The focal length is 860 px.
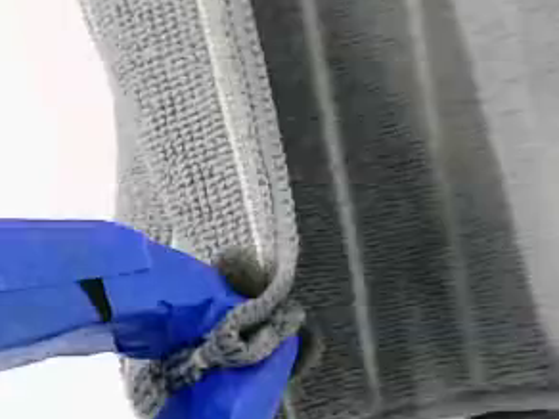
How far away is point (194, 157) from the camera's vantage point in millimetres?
145

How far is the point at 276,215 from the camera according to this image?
0.140 metres

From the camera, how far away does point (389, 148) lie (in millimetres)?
184

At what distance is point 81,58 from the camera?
34.2cm

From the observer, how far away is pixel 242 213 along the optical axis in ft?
0.464
